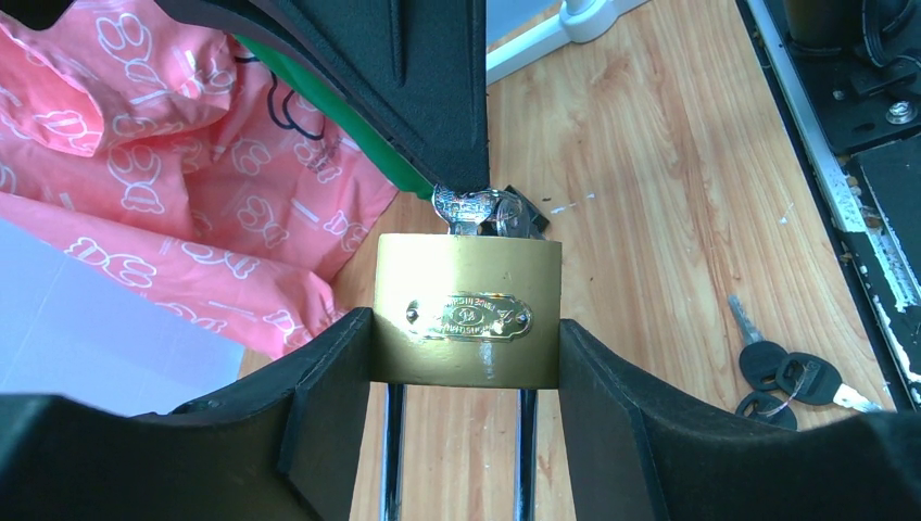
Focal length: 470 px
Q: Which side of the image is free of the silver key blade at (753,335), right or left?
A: left
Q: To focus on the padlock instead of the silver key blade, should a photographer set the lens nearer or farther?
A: nearer
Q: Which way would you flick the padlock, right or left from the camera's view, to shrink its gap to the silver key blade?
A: right
